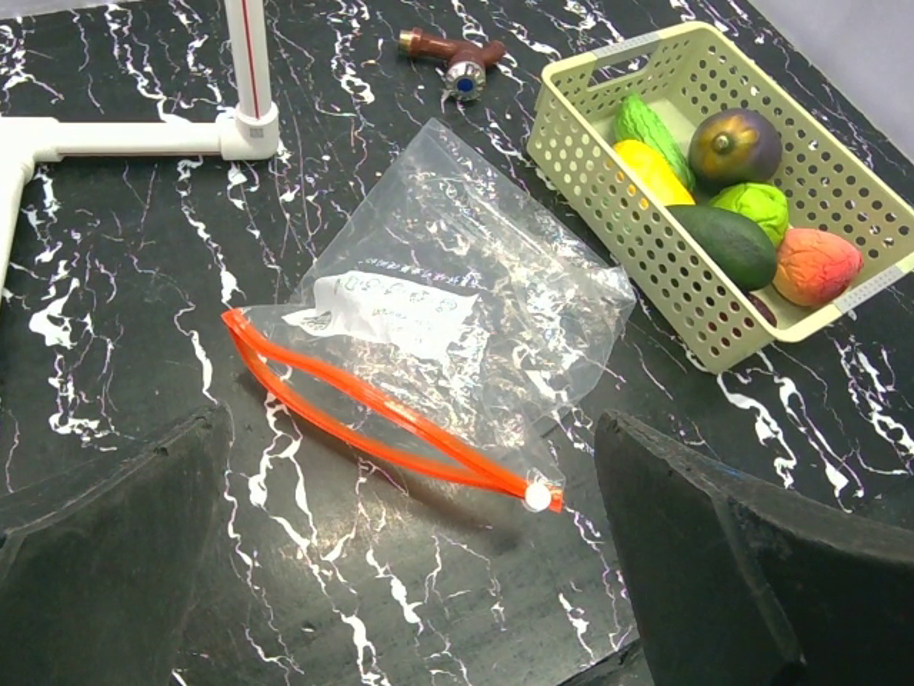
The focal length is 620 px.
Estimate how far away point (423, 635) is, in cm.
37.7
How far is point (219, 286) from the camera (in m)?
0.471
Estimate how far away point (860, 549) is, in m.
0.066
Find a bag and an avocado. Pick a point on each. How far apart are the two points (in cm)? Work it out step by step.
Bag: pixel (436, 342), depth: about 36.1 cm
Avocado: pixel (730, 236), depth: about 44.9 cm
Difference across the image: about 23.2 cm
Depth difference = 44.9 - 36.1 = 8.8 cm
Straight-line distance = sqrt(difference across the image^2 + depth difference^2) = sqrt(23.2^2 + 8.8^2) = 24.8 cm
